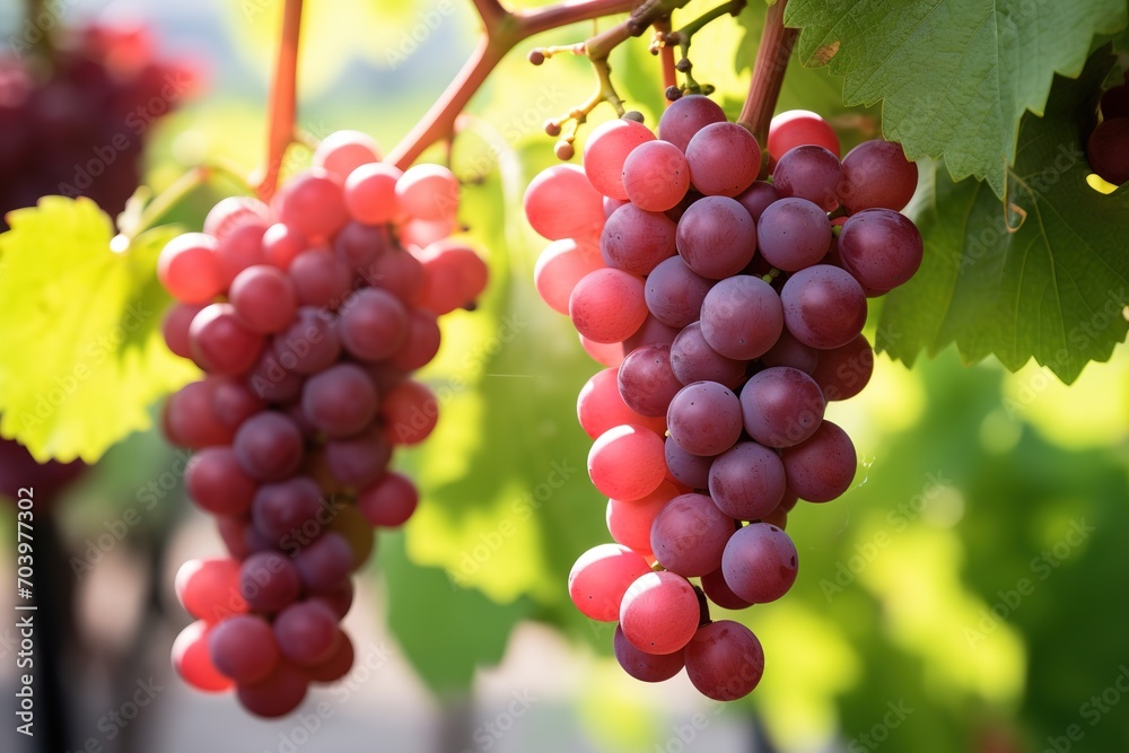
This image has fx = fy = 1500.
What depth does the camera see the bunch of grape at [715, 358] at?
The camera is 40.2 centimeters from the bunch of grape at [715, 358].
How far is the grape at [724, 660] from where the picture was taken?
About 39.8 centimeters.
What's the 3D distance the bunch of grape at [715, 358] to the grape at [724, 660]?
They're about 8.0 centimeters apart.
